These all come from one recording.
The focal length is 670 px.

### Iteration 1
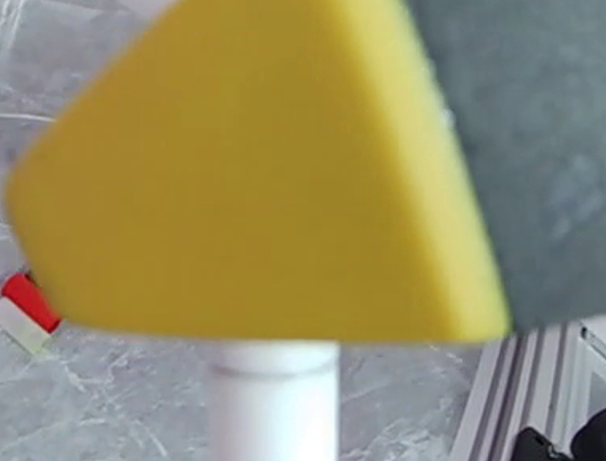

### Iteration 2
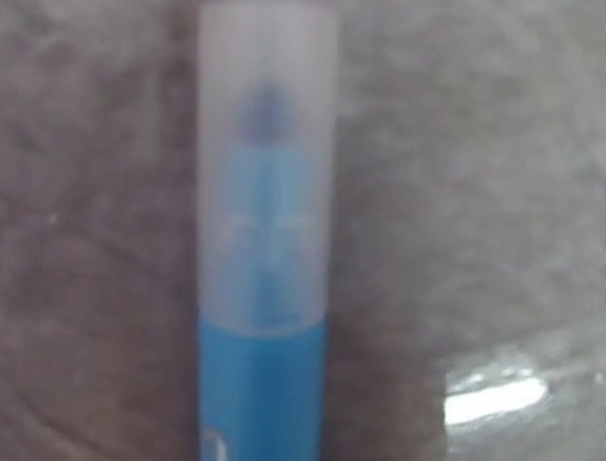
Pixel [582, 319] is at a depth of 3.6 inches.
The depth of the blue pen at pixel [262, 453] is 2.9 inches.
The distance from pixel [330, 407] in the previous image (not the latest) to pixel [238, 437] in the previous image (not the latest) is 0.4 inches.
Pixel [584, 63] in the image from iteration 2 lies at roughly 3.2 inches from the camera.
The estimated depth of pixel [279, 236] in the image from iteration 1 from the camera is 1.8 inches.
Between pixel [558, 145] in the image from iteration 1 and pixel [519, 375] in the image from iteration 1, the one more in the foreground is pixel [558, 145] in the image from iteration 1.
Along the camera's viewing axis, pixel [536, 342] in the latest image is 3.6 inches out.
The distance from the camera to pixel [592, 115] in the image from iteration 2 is 3.3 inches.
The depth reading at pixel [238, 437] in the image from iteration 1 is 2.6 inches.
